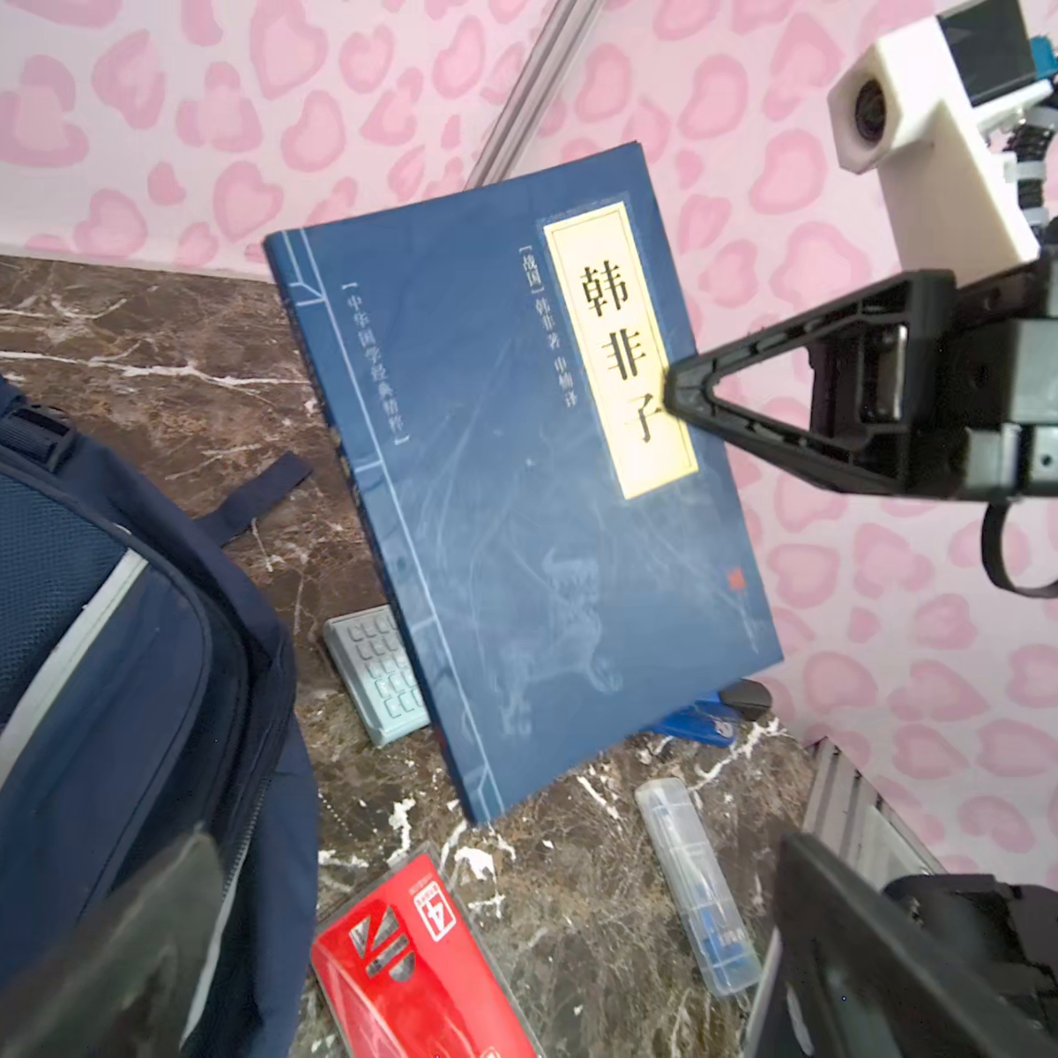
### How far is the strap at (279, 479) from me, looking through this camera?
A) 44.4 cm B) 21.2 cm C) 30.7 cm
A

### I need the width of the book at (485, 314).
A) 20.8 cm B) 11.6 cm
B

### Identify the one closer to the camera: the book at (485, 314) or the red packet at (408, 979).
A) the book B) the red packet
A

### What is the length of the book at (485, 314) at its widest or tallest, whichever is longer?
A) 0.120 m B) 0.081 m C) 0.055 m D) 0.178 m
D

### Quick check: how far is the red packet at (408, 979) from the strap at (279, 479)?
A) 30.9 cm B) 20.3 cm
A

